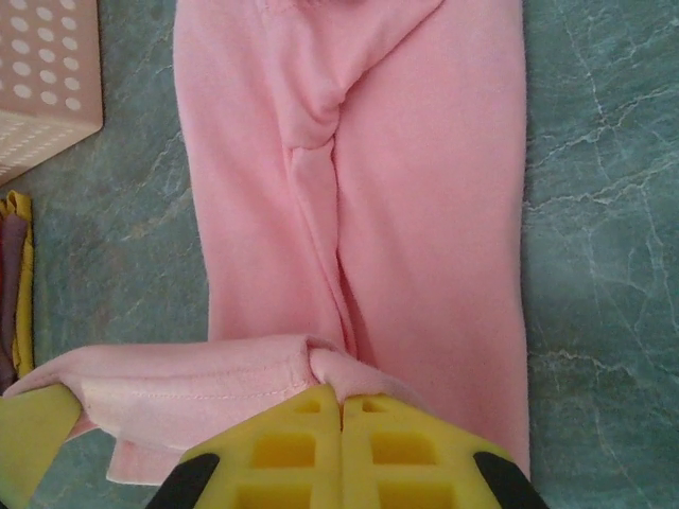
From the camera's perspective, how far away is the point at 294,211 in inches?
7.02

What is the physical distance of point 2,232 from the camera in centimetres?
39.3

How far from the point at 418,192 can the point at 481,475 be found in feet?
0.363

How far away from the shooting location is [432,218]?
5.95 inches

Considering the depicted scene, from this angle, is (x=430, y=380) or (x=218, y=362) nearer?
(x=218, y=362)

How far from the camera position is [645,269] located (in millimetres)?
118

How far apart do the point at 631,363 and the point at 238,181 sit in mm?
161

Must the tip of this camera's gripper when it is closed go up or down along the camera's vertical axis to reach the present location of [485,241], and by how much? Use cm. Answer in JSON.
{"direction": "up", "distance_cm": 3.9}

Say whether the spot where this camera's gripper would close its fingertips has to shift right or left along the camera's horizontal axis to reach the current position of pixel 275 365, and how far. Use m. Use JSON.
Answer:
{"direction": "left", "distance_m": 0.019}

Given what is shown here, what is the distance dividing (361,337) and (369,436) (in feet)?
0.317

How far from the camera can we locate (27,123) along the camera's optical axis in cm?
28.4

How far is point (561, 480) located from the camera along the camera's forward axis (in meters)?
0.132

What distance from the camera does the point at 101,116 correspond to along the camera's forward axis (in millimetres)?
313

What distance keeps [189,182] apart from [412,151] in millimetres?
153

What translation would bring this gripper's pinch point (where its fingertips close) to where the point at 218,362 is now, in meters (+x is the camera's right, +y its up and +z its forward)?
(-0.037, 0.003, 0.028)

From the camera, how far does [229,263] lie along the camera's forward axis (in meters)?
0.190

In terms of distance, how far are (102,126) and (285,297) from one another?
24.4 centimetres

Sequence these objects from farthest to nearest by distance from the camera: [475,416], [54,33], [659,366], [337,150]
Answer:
[54,33]
[337,150]
[475,416]
[659,366]

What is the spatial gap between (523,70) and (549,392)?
0.106m

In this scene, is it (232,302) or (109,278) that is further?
(109,278)

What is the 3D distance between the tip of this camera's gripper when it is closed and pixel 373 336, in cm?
7.0

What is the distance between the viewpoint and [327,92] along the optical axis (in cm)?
16.0

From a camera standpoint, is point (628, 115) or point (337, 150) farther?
point (337, 150)

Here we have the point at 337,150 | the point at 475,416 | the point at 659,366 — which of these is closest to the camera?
the point at 659,366

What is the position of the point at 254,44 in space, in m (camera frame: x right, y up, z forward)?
(-0.039, 0.091, 0.180)

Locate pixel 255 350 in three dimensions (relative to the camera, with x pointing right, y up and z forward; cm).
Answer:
(-2.5, -2.8, 11.6)

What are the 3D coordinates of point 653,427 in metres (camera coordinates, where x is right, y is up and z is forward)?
(0.089, -0.051, 0.118)
